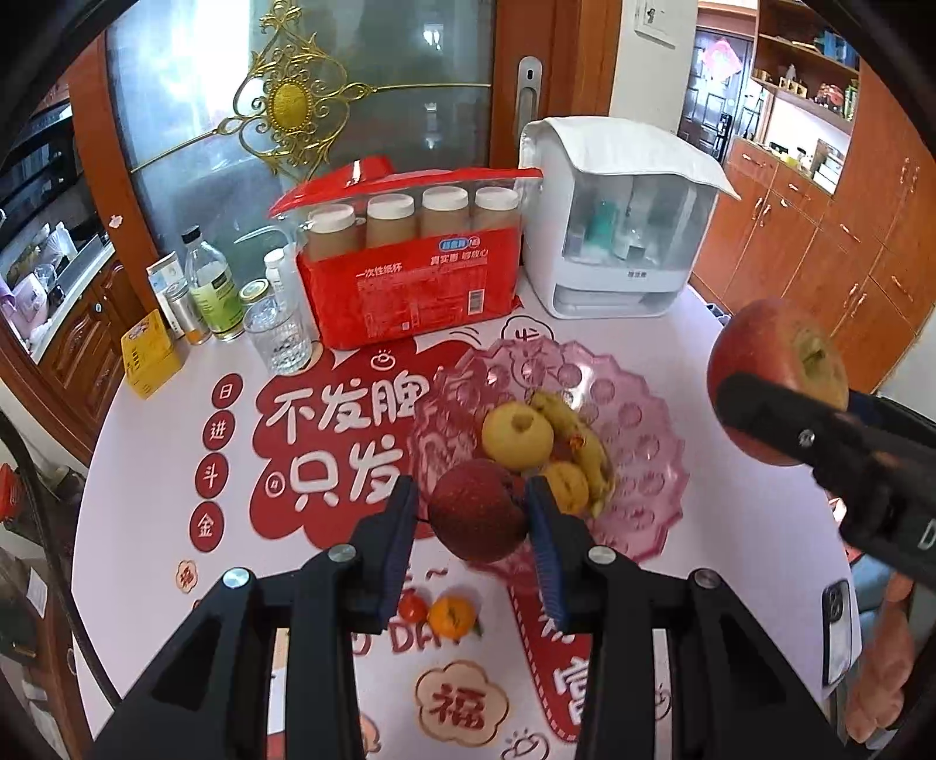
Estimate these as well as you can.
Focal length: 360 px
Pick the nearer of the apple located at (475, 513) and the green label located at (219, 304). apple
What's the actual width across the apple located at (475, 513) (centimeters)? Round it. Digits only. 3
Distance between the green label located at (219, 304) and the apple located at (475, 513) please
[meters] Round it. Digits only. 0.53
